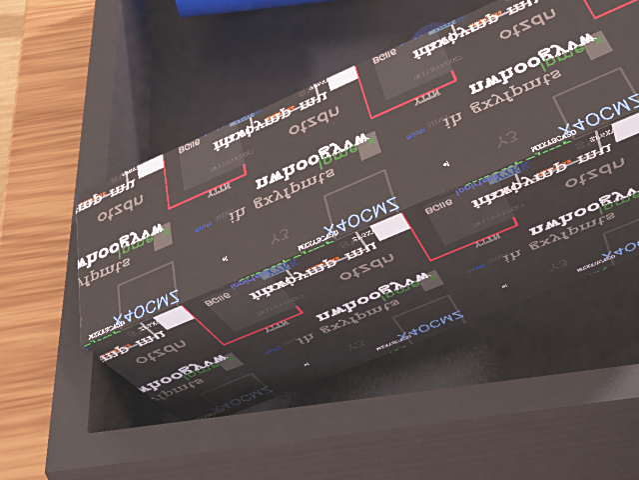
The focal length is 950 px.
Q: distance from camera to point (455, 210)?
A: About 27.6 centimetres.
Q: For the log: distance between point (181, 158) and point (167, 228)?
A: About 2.8 centimetres.
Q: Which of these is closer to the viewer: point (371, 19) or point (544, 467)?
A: Point (544, 467).
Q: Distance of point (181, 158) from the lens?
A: About 32.1 centimetres.
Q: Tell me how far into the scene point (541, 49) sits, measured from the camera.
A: About 28.3 centimetres.
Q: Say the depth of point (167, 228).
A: About 30.6 centimetres.
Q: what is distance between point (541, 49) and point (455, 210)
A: About 5.5 centimetres.
